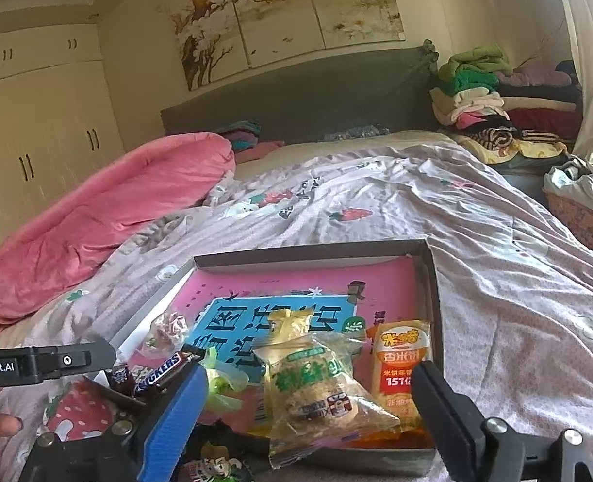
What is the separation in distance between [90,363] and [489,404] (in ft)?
0.870

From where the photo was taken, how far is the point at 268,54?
202.9 centimetres

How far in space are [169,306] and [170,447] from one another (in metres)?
0.301

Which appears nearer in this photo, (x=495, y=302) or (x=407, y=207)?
(x=495, y=302)

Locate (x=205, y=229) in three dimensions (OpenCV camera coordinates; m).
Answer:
(-0.172, -0.025, 0.550)

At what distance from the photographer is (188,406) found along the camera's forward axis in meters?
0.087

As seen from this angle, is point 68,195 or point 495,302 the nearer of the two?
point 495,302

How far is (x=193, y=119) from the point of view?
2279 mm

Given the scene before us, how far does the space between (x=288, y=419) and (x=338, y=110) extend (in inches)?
82.16

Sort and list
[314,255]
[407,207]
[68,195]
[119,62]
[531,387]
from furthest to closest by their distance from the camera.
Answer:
[119,62]
[68,195]
[407,207]
[314,255]
[531,387]

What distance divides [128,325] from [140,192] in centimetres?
63.4

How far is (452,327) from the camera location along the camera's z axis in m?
0.212

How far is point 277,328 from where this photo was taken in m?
0.220

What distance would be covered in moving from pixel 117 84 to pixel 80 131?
2.151 ft

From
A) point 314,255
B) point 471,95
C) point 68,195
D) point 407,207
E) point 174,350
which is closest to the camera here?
point 174,350

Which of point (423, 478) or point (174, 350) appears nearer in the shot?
point (423, 478)

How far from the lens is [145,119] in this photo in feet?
8.097

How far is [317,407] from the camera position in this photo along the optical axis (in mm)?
122

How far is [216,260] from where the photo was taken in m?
0.394

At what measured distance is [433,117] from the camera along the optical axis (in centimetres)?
174.2

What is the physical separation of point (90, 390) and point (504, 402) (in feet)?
1.194

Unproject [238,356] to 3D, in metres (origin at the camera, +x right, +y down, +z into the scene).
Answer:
(-0.052, 0.099, 0.244)

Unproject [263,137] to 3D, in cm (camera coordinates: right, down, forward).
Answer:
(-25.3, -78.6, 215.7)
